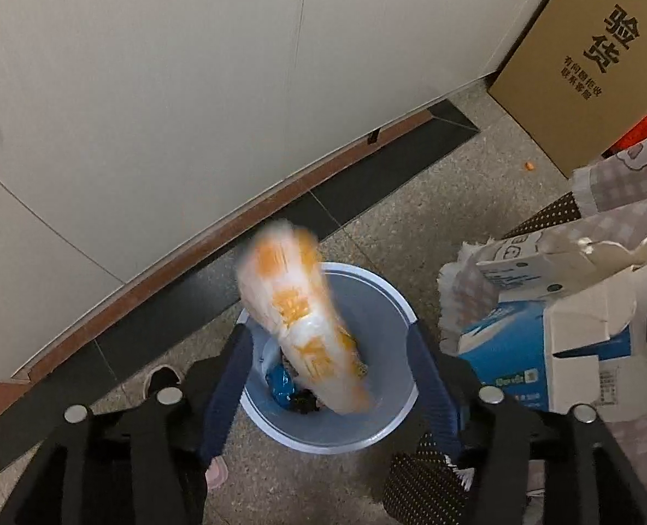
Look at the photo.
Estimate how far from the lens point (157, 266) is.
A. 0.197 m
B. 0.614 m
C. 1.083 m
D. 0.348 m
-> B
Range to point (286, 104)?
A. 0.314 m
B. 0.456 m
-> B
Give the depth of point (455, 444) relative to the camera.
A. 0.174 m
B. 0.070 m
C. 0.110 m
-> B
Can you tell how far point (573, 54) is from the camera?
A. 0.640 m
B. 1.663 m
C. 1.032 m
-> A
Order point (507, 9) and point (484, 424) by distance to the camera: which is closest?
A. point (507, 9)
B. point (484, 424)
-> B
